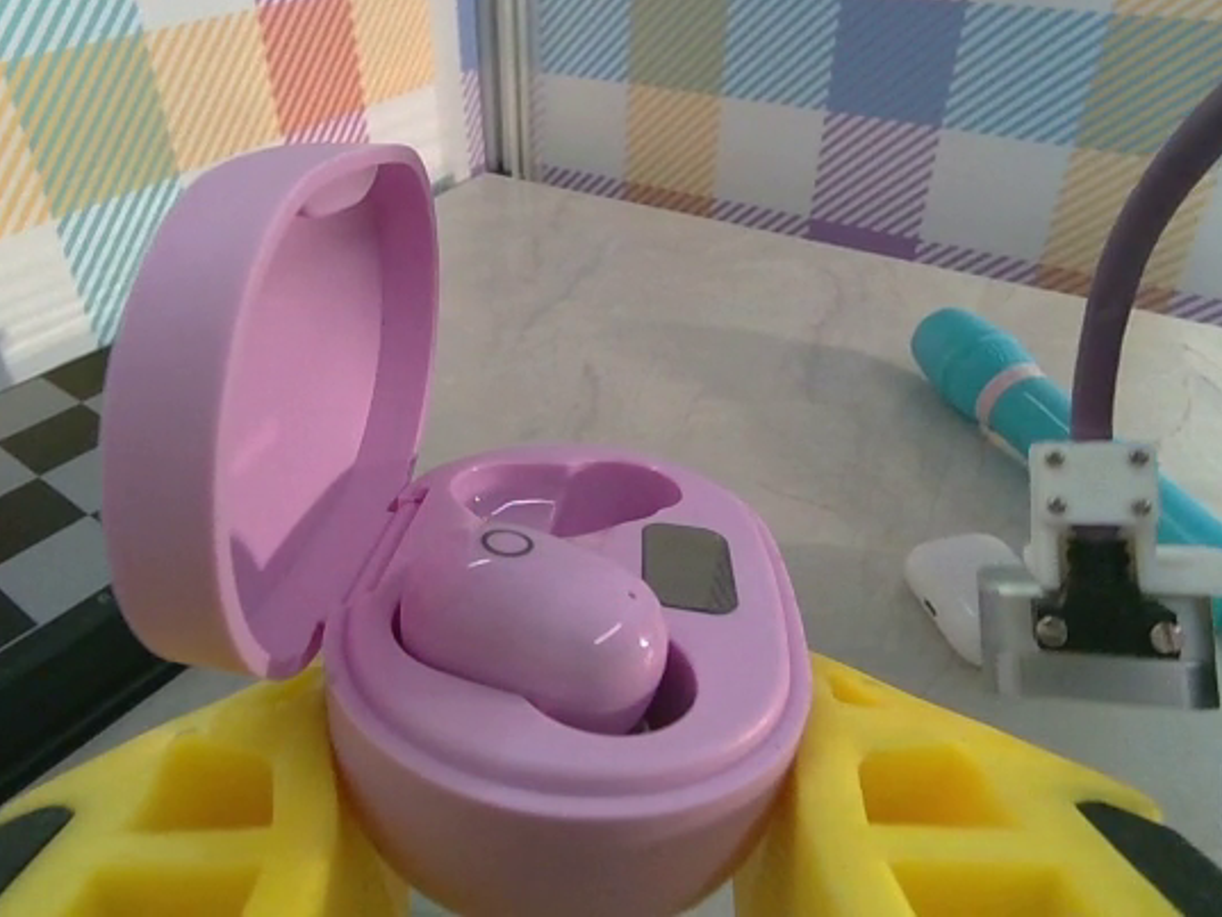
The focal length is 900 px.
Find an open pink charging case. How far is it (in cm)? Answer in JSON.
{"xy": [558, 818], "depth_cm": 5.5}
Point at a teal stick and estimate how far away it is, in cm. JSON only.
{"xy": [979, 378], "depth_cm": 44.2}
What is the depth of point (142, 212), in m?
0.558
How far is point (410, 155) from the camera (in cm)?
8.9
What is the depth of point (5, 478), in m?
0.365
